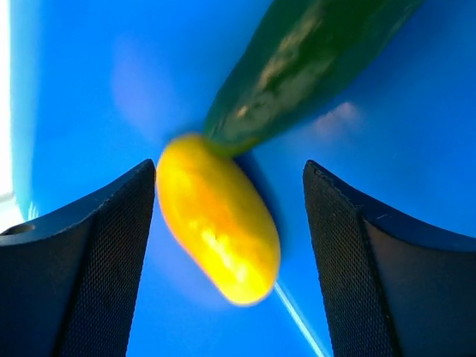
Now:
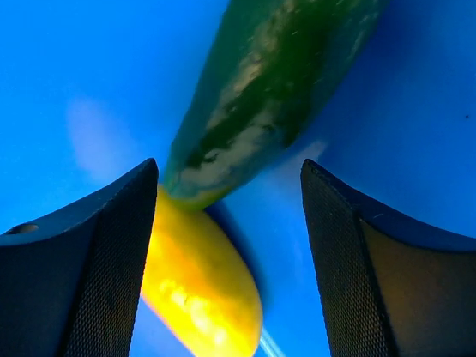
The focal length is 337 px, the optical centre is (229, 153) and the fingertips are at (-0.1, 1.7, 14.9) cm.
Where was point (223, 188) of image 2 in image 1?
[255, 140]
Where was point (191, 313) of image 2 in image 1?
[220, 250]
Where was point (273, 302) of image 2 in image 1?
[289, 248]
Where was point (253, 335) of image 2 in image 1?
[271, 273]
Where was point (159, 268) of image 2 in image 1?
[193, 205]
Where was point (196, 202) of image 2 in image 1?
[230, 150]
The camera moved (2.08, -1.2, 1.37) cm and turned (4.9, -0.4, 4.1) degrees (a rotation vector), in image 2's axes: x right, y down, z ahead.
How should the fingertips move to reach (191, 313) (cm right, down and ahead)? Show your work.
Same point in image 1: (220, 250)
Lens distortion: small
Without the rotation = (220, 250) rotated by (-4.9, 0.4, -4.1) degrees = (230, 282)
Disparity in x = 230 - 191 = 39 px
Pixels from centre = 230 - 229 = 1 px
Depth = (focal length * move right - pixels from centre * move ahead) / disparity = (337 * 2.08 - 1 * 1.37) / 39 = (700.96 - 1.37) / 39 = 699.59 / 39 = 17.9 cm
Right of the camera = (x - centre x) * depth / focal length = (191 - 229) * 17.9 / 337 = -2.0 cm
Down from the camera = (y - centre y) * depth / focal length = (313 - 153) * 17.9 / 337 = 8.5 cm
Offset = (right, down, depth) - fingertips = (-2.0, 8.5, 17.9) - (-0.1, 1.7, 14.9) = (-1.9, 6.8, 3.0) cm
If I closed now, would that point be between the fingertips? no
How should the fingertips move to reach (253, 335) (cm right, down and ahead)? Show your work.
Same point in image 1: (271, 273)
Lens distortion: small
Without the rotation = (271, 273) rotated by (-4.9, 0.4, -4.1) degrees = (285, 303)
Disparity in x = 285 - 253 = 32 px
Pixels from centre = 285 - 229 = 56 px
Depth = (focal length * move right - pixels from centre * move ahead) / disparity = (337 * 2.08 - 56 * 1.37) / 32 = (700.96 - 76.72) / 32 = 624.24 / 32 = 19.5 cm
Right of the camera = (x - centre x) * depth / focal length = (253 - 229) * 19.5 / 337 = 1.4 cm
Down from the camera = (y - centre y) * depth / focal length = (335 - 153) * 19.5 / 337 = 10.5 cm
Offset = (right, down, depth) - fingertips = (1.4, 10.5, 19.5) - (-0.1, 1.7, 14.9) = (1.5, 8.8, 4.6) cm
If I closed now, would that point be between the fingertips? no
